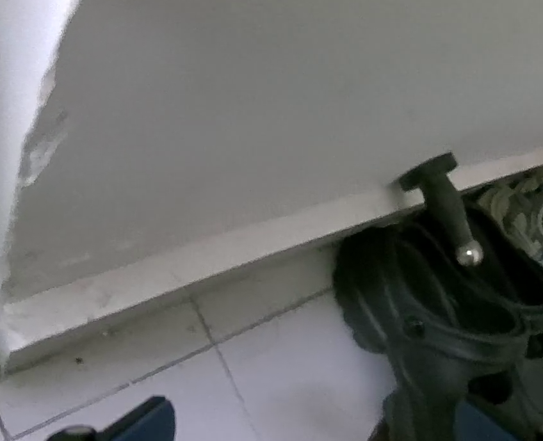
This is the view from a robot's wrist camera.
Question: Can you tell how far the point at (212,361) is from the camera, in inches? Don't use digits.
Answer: Eleven inches.

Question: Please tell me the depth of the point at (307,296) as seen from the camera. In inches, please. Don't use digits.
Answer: Fourteen inches.

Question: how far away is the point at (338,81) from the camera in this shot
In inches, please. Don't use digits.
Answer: Five inches.

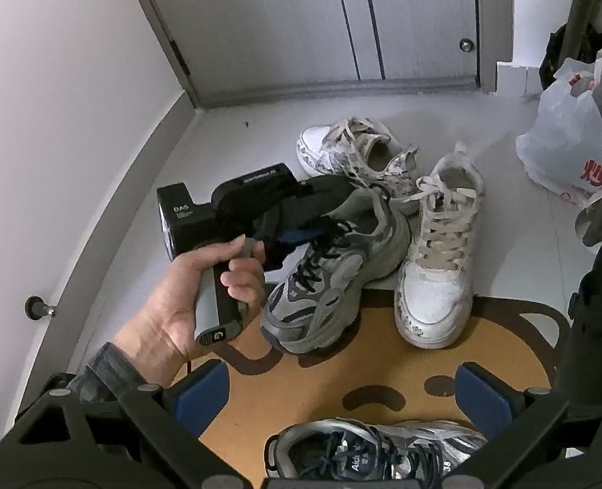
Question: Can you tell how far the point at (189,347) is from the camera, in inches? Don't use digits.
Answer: Fourteen inches.

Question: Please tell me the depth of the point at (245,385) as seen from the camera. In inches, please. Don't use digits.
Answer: Twenty-one inches.

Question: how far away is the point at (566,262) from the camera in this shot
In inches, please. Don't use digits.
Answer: Twenty inches.

